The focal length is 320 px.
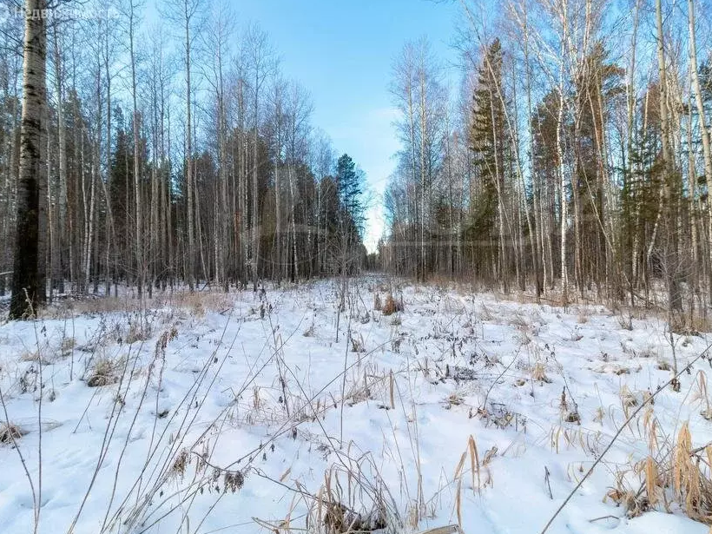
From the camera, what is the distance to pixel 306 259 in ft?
74.6

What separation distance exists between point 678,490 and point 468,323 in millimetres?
3669

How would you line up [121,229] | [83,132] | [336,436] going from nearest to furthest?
1. [336,436]
2. [83,132]
3. [121,229]

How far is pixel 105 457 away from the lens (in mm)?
1711

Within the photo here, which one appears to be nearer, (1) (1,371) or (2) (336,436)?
(2) (336,436)

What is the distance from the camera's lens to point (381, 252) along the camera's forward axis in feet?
62.0

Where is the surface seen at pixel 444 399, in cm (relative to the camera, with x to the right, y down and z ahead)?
(67, 100, 239)

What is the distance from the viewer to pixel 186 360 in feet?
10.8

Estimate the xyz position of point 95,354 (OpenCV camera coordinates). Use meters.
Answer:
(-2.55, 0.87, 3.31)

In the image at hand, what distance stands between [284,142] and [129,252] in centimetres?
927

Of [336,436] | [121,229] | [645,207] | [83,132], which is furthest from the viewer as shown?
[121,229]

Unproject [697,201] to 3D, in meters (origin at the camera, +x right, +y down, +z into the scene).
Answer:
(7.11, -1.35, 6.41)

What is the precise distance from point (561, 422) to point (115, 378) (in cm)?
336

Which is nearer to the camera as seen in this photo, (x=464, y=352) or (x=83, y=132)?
(x=464, y=352)

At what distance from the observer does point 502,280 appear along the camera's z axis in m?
12.2

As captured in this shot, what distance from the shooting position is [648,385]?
2564mm

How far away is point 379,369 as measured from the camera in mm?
3014

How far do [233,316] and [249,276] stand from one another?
16.6 meters

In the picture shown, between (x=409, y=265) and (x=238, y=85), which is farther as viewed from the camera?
(x=409, y=265)

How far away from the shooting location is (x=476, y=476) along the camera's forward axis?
1.55 m

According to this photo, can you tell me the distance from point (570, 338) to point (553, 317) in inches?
69.3

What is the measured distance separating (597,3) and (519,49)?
8.66 ft

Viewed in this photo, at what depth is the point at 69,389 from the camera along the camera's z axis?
103 inches
